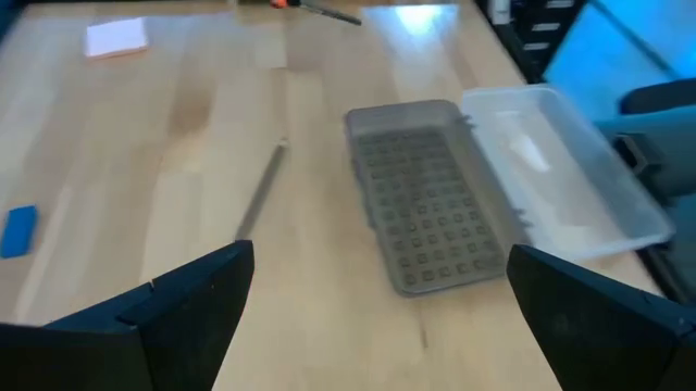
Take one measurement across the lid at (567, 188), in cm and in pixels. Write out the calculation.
True span ~ 22.7 cm
Endpoints: (489, 89), (617, 252)
Span in the image = sqrt((617 - 489)**2 + (252 - 89)**2) = 207 px
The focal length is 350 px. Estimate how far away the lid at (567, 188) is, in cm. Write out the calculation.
Depth = focal length * true span / span in the image = 350 * 22.7 / 207 = 38.4 cm
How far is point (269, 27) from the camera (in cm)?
53.5
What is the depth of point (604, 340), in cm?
7.1
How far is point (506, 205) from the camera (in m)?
0.346
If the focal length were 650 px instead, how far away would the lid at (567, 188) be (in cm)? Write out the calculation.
Depth = focal length * true span / span in the image = 650 * 22.7 / 207 = 71.3 cm
